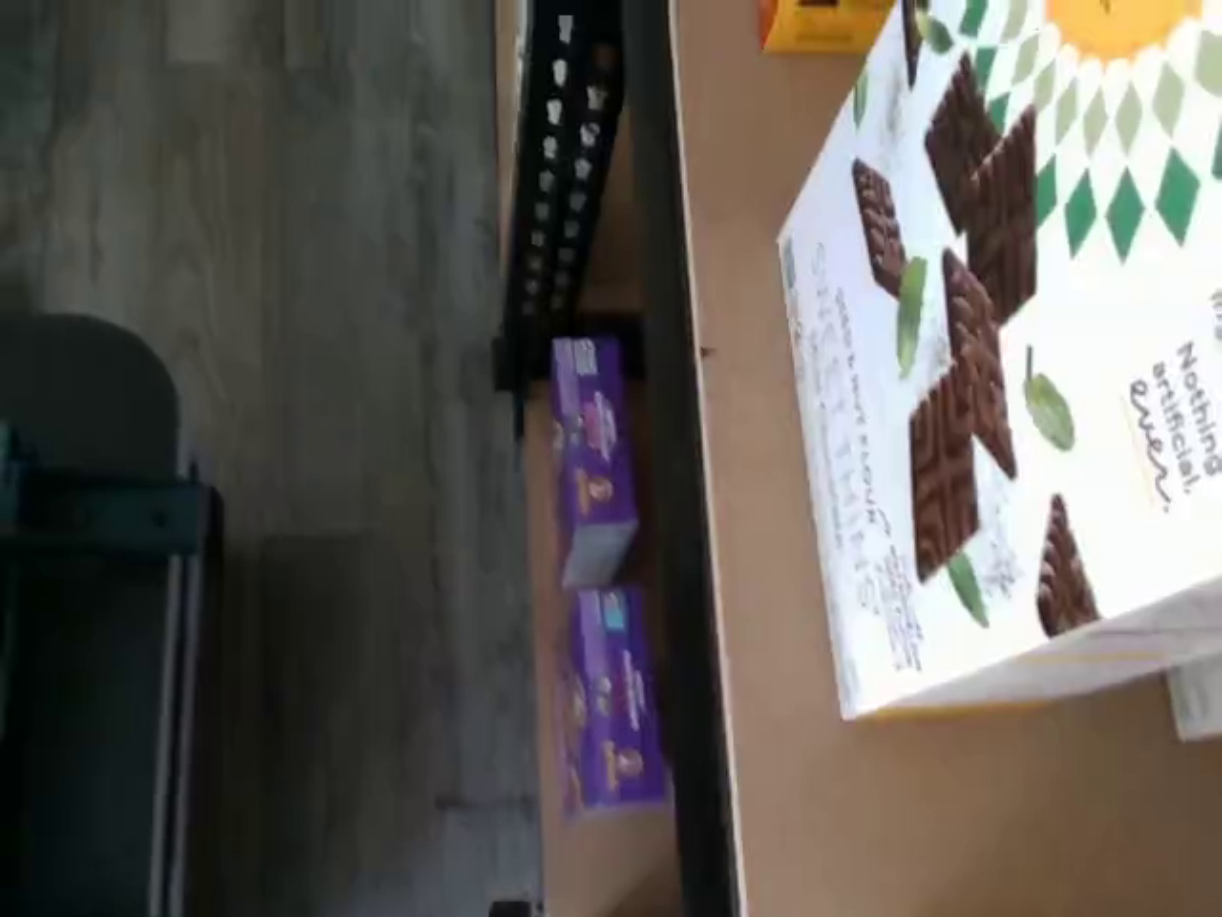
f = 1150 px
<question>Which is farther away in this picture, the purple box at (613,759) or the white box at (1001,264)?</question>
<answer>The purple box</answer>
